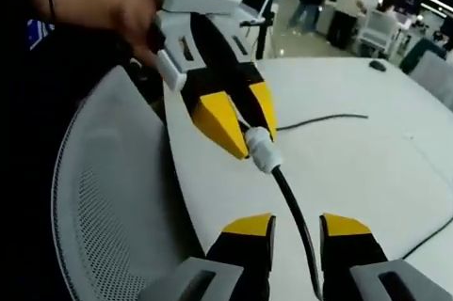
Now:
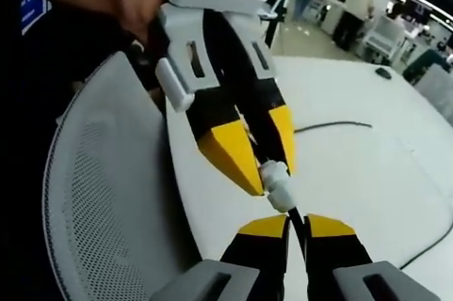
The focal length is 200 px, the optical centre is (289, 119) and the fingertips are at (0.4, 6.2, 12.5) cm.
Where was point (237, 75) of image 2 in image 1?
[221, 61]
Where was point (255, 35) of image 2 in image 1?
[235, 30]
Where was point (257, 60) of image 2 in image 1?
[237, 49]
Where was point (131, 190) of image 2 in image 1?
[136, 189]
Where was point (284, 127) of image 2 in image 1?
[264, 100]
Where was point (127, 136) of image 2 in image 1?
[131, 142]
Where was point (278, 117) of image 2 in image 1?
[258, 91]
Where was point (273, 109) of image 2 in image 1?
[253, 84]
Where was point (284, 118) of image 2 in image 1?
[264, 93]
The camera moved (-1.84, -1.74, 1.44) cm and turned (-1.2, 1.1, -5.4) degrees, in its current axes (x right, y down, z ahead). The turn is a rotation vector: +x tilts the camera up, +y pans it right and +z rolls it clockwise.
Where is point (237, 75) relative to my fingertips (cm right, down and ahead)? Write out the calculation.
Match in image 1: (221, 61)
Lens distortion: too large to triangulate
Estimated depth ≈ 13.3 cm
Right of the camera ≈ -3.6 cm
Down from the camera ≈ -3.0 cm
From the fingertips = (right, down, depth) - fingertips = (-3.6, -3.0, 13.3) - (0.4, 6.2, 12.5) = (-4.0, -9.2, 0.8) cm
Between the fingers? no
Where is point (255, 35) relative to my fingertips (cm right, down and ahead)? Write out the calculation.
Match in image 1: (235, 30)
Lens distortion: too large to triangulate
Estimated depth ≈ 14.3 cm
Right of the camera ≈ -2.6 cm
Down from the camera ≈ -6.5 cm
From the fingertips = (right, down, depth) - fingertips = (-2.6, -6.5, 14.3) - (0.4, 6.2, 12.5) = (-3.0, -12.7, 1.8) cm
Between the fingers? no
